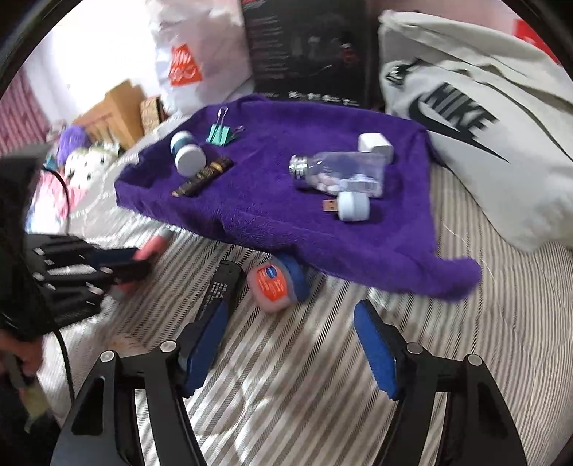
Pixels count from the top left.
**From the black stick at pixel [219, 288], how far is the orange-labelled jar at pixel [273, 284]? A rough figure will do.**
About 4 cm

**Verify: the orange-labelled jar at pixel [273, 284] has smaller depth from the camera than the surface at [281, 111]. Reply YES or NO.**
YES

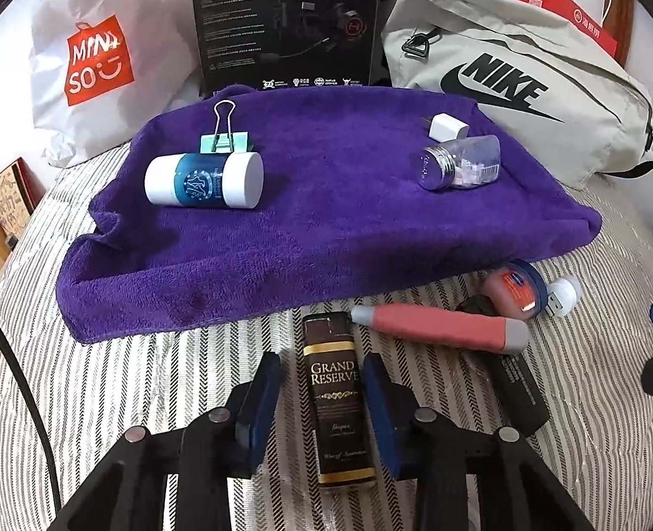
**From the brown Grand Reserve bottle at pixel [335, 403], how far is the surface at [245, 294]? A rough figure will do.**
About 6 cm

**Verify: the surface at [198, 108] has smaller depth from the camera than the brown Grand Reserve bottle at pixel [335, 403]. Reply YES or NO.**
NO

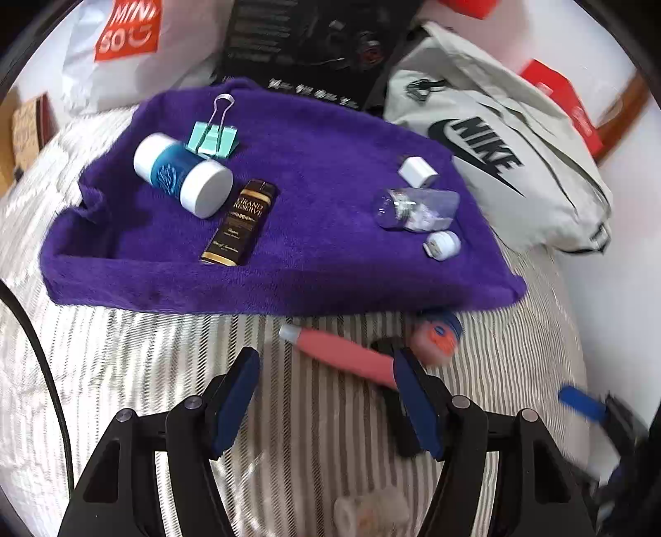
**From the pink tube at pixel [343, 355], how far is the surface at [220, 492]? A rough figure will do.**
About 10 cm

**Verify: the surface at [536, 255] has smaller depth from the camera than the pink tube at pixel [343, 355]. Reply YES or NO.**
NO

